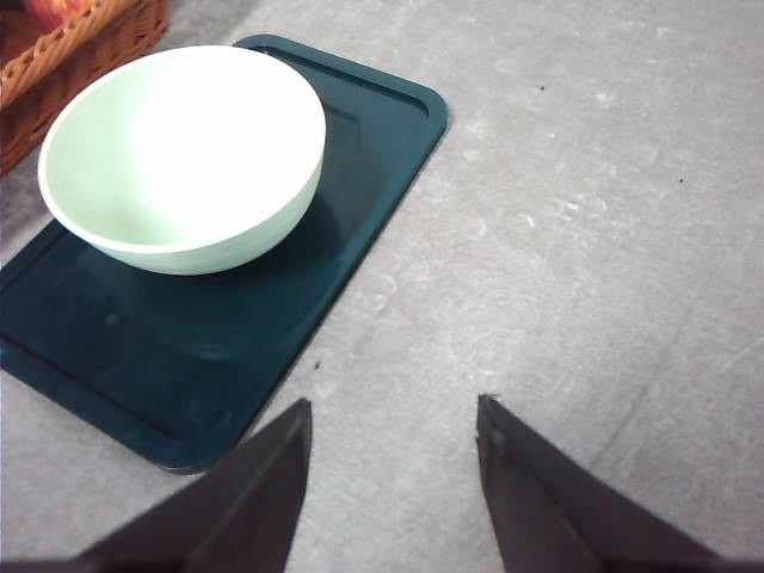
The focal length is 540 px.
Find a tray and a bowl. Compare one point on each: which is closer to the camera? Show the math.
Tray: pixel (171, 363), depth ≈ 26.2 cm
Bowl: pixel (182, 161), depth ≈ 30.5 cm
Depths: 26.2 < 30.5
Closer: tray
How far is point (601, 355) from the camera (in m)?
0.27
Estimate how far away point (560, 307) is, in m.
0.28
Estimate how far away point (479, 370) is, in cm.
26.3
